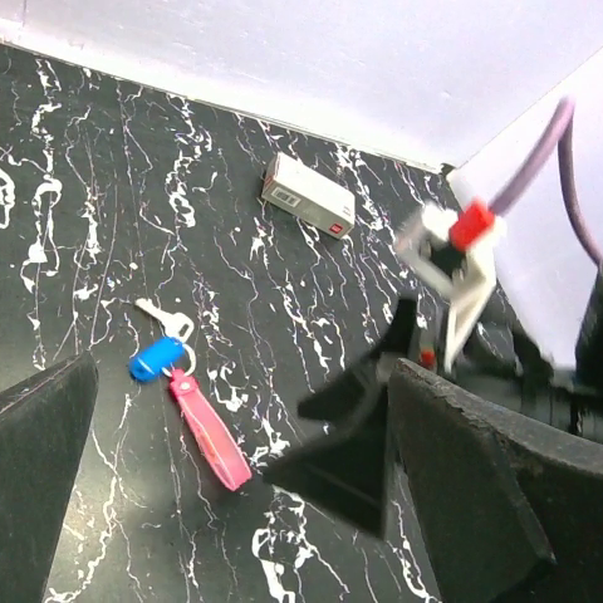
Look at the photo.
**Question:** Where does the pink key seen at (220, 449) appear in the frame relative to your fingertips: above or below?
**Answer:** In the frame, the pink key seen at (220, 449) is below the fingertips.

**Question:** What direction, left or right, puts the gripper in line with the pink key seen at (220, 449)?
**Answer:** Left for the pink key seen at (220, 449).

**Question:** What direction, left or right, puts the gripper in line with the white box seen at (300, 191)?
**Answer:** Right for the white box seen at (300, 191).

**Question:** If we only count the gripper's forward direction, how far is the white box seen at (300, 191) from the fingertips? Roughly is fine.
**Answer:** About 38 centimetres, forward only.

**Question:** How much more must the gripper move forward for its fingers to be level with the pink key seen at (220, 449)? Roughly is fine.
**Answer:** About 8 centimetres.

